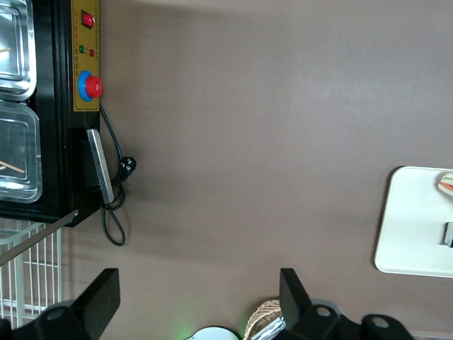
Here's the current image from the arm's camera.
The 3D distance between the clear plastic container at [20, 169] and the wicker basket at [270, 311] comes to 58.8 centimetres.
